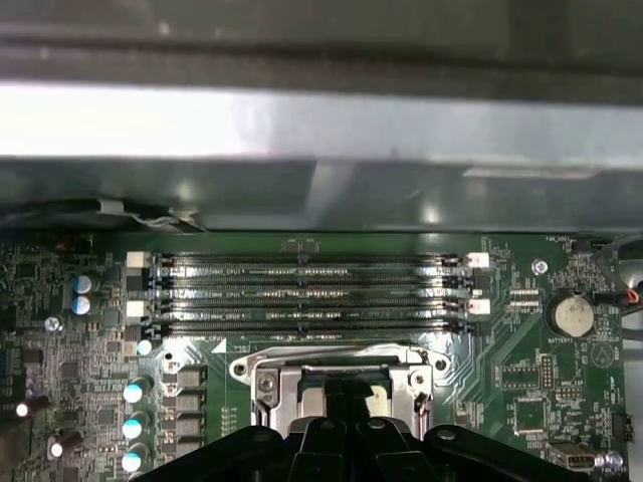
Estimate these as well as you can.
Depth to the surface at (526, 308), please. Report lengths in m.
0.196 metres.
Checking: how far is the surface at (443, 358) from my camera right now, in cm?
18.9 centimetres.
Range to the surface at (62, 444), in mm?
163 millimetres.
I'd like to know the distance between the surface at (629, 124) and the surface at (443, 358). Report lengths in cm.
16.4 centimetres.
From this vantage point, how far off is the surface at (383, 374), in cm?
18.2 centimetres.
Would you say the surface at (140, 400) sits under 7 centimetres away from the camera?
No.
